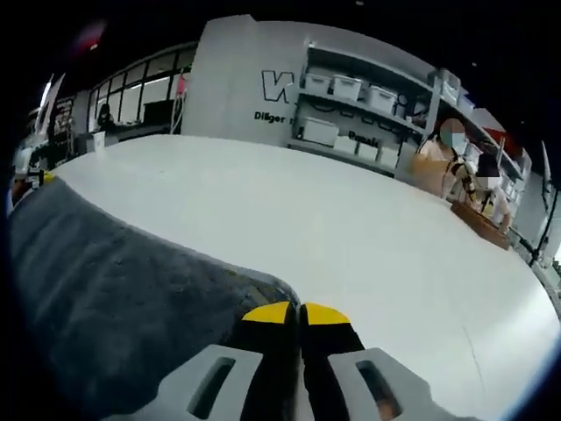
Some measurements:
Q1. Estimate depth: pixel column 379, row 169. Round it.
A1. about 220 centimetres

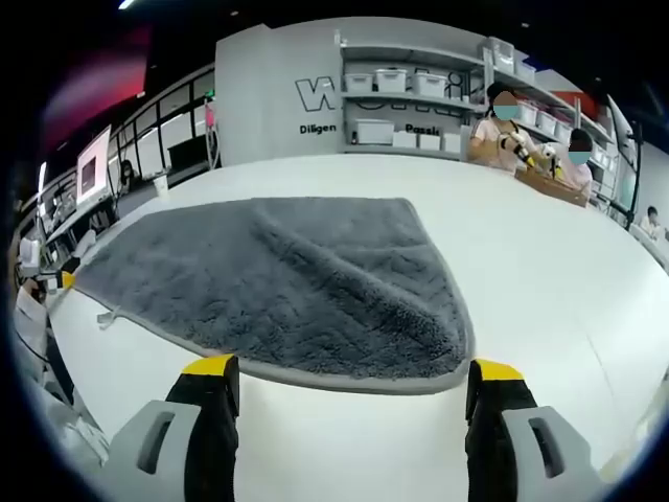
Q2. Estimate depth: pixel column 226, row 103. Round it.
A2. about 204 centimetres

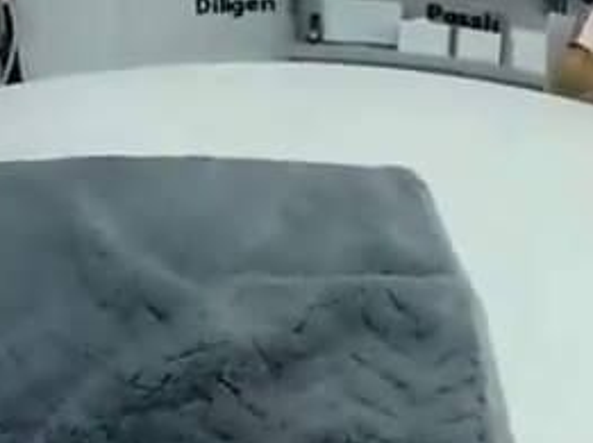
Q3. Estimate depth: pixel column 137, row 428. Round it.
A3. about 14 centimetres

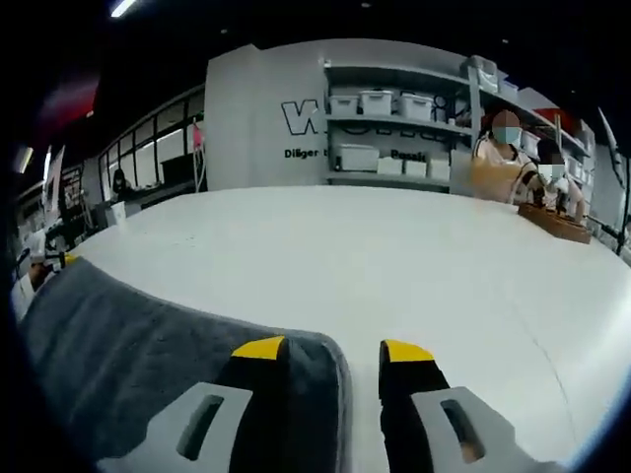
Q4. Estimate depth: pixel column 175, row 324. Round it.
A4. about 14 centimetres

